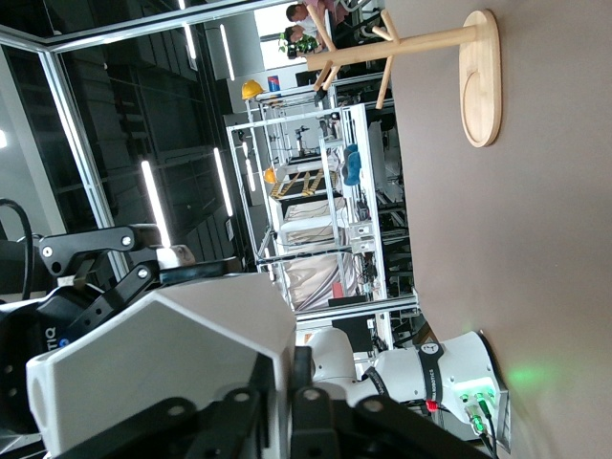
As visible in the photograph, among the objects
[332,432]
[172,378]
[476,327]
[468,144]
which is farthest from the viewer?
[476,327]

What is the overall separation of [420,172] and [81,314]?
1.079 metres

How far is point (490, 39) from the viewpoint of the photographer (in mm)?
564

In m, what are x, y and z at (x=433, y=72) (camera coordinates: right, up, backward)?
(0.301, 0.382, -0.884)

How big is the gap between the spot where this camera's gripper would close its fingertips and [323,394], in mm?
49

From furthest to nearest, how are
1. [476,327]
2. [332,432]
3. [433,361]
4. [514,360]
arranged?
1. [476,327]
2. [433,361]
3. [514,360]
4. [332,432]

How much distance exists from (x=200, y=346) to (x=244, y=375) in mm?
31

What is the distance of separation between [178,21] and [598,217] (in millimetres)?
1374

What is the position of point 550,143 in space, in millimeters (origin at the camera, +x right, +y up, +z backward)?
(314, 113, -477)

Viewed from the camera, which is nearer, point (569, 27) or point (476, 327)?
point (569, 27)

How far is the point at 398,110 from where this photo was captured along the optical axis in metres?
1.337

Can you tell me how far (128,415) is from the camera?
17.0 centimetres

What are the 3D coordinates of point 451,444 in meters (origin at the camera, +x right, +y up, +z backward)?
(0.036, -0.054, -0.093)

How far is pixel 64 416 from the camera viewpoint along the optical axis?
0.151 meters

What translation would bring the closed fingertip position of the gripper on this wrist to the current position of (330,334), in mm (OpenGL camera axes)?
(64, -189, -729)

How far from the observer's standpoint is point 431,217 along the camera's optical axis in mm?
1119

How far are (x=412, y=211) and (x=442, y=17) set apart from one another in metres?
0.733

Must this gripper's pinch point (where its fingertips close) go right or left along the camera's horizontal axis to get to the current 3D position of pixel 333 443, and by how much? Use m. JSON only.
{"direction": "right", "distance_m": 0.017}

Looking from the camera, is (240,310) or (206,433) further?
(240,310)

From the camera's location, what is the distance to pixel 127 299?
0.869ft

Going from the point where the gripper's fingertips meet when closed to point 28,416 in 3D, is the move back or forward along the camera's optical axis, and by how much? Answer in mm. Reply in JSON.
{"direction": "forward", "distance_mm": 77}

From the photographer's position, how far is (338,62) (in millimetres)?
607

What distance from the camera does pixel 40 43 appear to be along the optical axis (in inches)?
52.14

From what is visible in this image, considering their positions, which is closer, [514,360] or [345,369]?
[514,360]

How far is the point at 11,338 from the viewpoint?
0.820ft

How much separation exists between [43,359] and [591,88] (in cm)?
51.6

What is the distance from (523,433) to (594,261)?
457 mm
